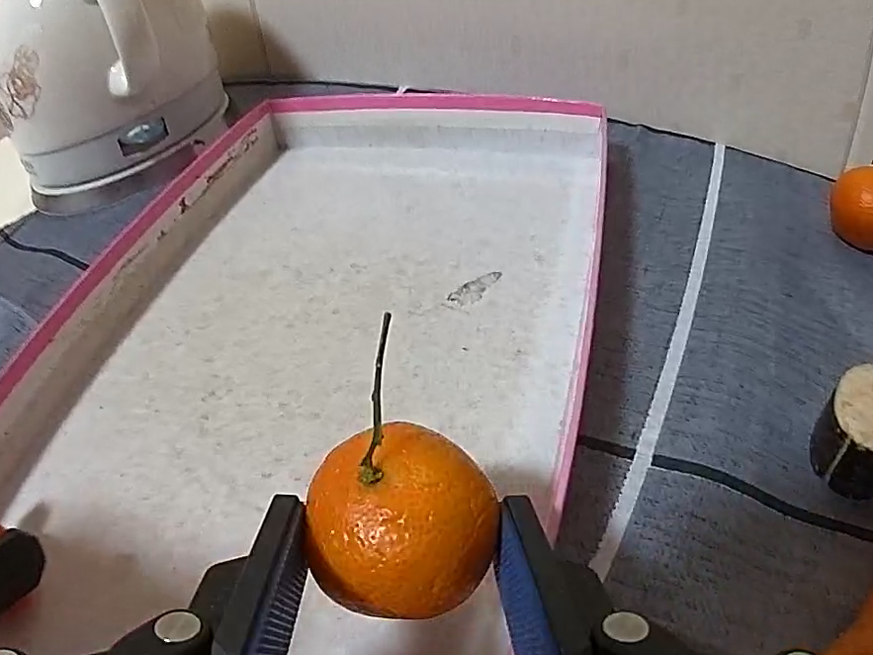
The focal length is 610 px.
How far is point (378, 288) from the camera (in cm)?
23.1
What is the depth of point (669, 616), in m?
0.13
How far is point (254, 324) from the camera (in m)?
0.23
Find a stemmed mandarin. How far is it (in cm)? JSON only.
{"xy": [401, 533], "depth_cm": 10.1}
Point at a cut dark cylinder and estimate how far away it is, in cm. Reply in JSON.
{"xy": [870, 444], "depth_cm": 13.0}
